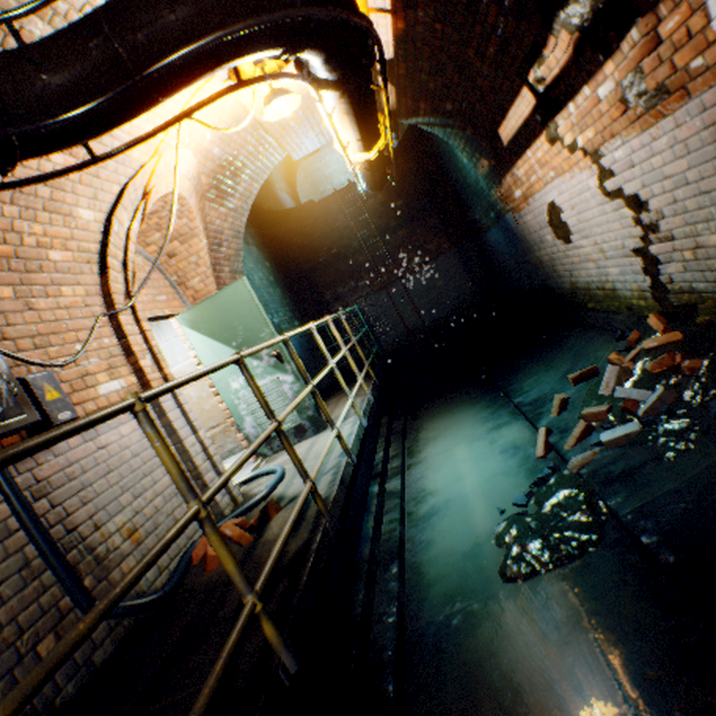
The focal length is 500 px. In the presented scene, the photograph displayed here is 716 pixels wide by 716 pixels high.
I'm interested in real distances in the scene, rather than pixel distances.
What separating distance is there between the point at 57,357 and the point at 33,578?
1.60 meters

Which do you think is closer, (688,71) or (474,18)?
(688,71)

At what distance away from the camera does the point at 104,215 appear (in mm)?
4693

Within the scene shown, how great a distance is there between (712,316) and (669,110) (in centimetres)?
161

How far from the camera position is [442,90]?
241 inches

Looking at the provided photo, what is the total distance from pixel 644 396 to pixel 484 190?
5780 millimetres

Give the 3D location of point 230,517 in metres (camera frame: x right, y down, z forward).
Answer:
(-1.09, 1.38, 4.45)

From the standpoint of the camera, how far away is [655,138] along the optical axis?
3333 mm

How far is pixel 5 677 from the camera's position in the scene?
8.39ft

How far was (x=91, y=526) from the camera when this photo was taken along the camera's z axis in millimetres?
3462

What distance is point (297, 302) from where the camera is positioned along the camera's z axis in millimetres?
12424

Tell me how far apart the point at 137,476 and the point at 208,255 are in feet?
11.4

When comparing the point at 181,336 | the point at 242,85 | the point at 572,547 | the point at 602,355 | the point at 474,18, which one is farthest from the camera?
the point at 181,336

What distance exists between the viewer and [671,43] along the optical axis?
273cm

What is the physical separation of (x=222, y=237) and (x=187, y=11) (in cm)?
526

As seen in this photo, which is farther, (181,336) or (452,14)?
(181,336)

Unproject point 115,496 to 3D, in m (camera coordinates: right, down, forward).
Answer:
(-1.75, 1.01, 3.78)

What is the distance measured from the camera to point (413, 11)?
182 inches

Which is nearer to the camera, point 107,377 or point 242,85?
point 242,85

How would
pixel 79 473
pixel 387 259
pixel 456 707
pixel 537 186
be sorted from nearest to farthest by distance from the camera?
1. pixel 456 707
2. pixel 79 473
3. pixel 537 186
4. pixel 387 259

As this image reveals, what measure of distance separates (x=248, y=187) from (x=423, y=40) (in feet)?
12.0

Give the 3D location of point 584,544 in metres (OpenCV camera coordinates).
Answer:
(1.53, 1.25, 3.28)

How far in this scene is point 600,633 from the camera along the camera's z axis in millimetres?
2609
